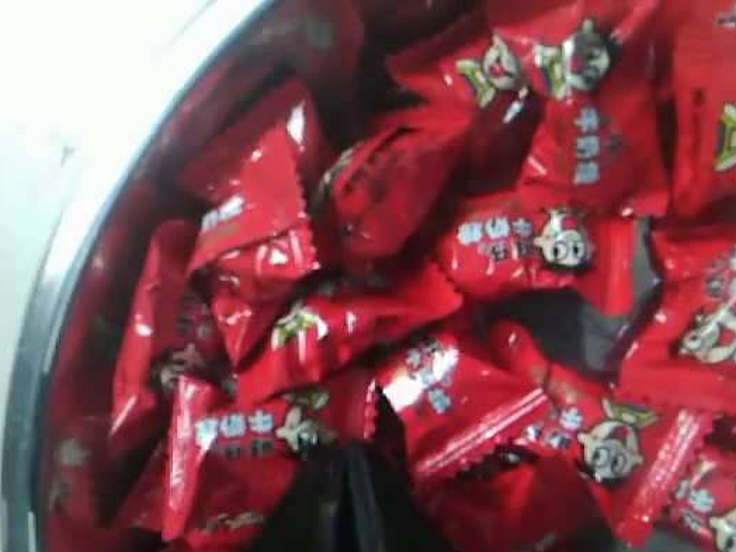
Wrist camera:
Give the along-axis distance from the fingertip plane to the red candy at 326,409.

13 mm

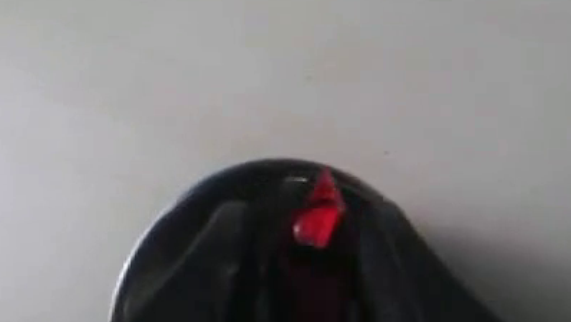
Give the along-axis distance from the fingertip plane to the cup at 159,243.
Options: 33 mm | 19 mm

19 mm

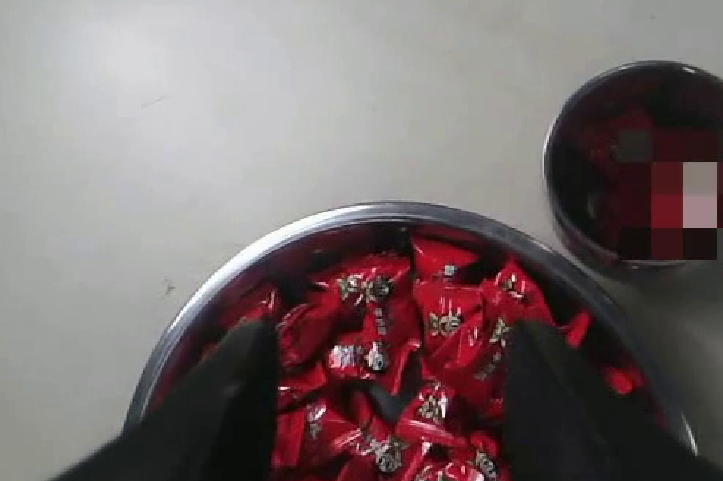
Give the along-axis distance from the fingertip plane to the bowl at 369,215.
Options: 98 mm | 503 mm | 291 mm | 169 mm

169 mm

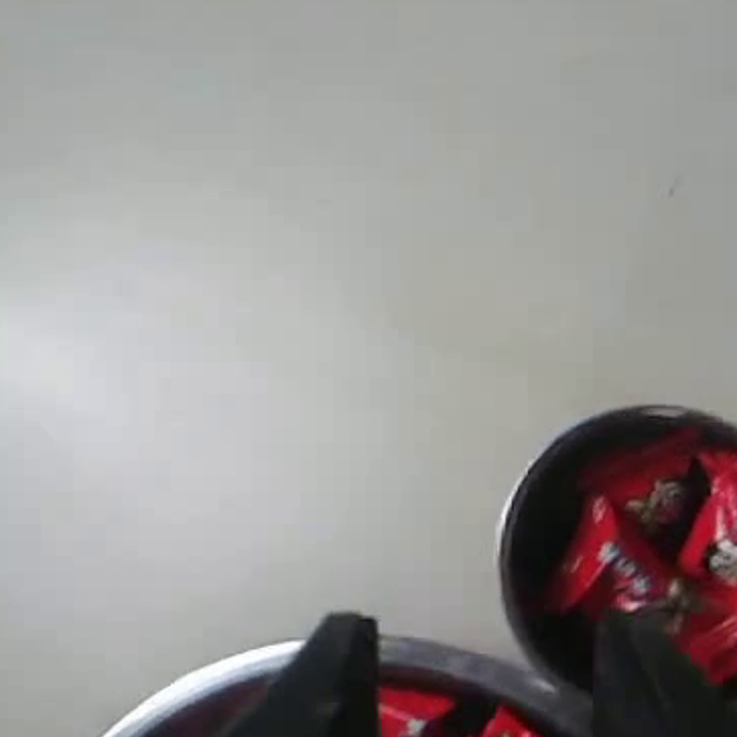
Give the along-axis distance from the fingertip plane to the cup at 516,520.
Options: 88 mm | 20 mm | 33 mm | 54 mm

88 mm

